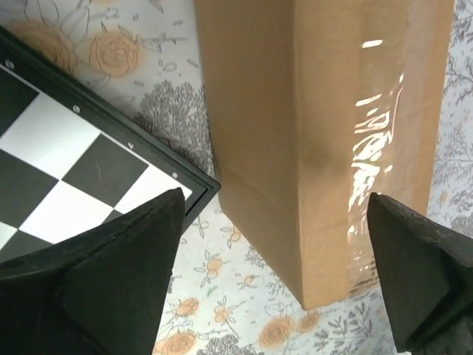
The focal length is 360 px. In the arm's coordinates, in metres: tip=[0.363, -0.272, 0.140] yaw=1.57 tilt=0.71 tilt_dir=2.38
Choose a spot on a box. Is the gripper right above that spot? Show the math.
Box: pixel (324, 23)
Spot straight below the gripper: (183, 125)
Error right in the picture: about 0.024 m
Error up in the picture: about 0.069 m
Picture right, in the arm's axes = (cos(yaw), sin(yaw)) = (cos(1.57), sin(1.57)) = (0.001, 1.000)
Picture up, in the arm's axes = (-sin(yaw), cos(yaw)) = (-1.000, 0.001)
Move = error right * picture right + error up * picture up = 0.024 * (0.001, 1.000) + 0.069 * (-1.000, 0.001) = (-0.069, 0.024) m
Target = tip + move = (0.363, -0.272) + (-0.069, 0.024) = (0.294, -0.248) m
Distance to move = sqrt((-0.069)^2 + 0.024^2) = 0.073 m
Lined up (within 0.02 m)? 0.073 >= 0.02, so no
